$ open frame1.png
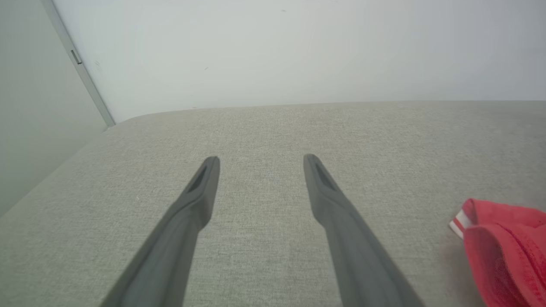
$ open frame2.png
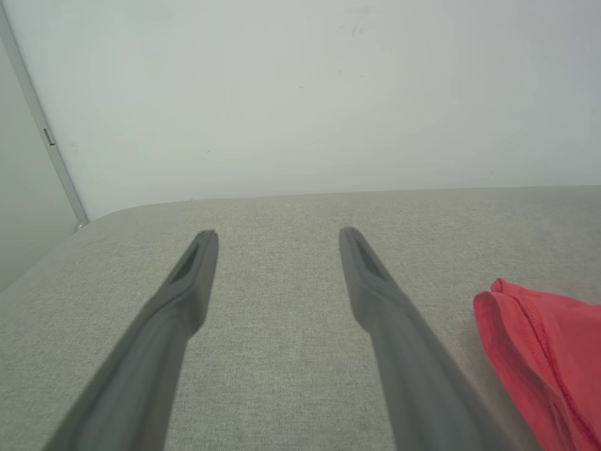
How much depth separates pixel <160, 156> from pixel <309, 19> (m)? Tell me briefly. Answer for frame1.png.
0.178 metres behind.
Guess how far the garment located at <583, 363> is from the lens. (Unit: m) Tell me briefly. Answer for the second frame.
0.181 metres from the camera.
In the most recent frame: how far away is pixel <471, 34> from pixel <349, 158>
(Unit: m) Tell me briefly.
Looks like 0.314 metres.
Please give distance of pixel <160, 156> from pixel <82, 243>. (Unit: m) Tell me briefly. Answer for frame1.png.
Close to 0.132 metres.
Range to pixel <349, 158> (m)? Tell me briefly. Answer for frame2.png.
Approximately 0.662 metres.
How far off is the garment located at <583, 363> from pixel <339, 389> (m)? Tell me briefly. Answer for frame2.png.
Looks like 0.150 metres.
